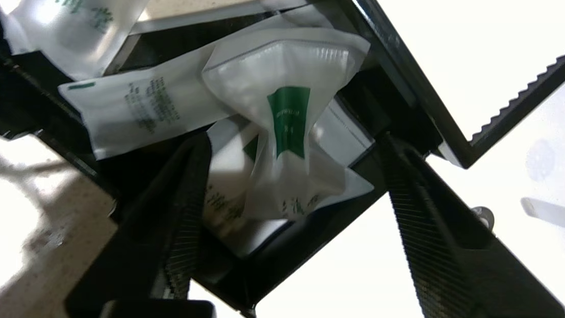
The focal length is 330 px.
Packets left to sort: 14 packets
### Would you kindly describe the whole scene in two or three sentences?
A black open container holds several whitish packets with dark green printing, one of them lying across the top with a solid green patch. Two dark, ridged gripper fingers reach in from the bottom of the view. The surroundings are mostly a very bright white surface, with a speckled surface at the lower left.

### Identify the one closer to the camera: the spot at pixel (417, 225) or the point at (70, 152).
The spot at pixel (417, 225)

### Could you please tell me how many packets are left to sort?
14 packets

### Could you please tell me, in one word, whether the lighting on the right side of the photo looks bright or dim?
Bright

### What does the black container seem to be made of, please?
Probably black plastic

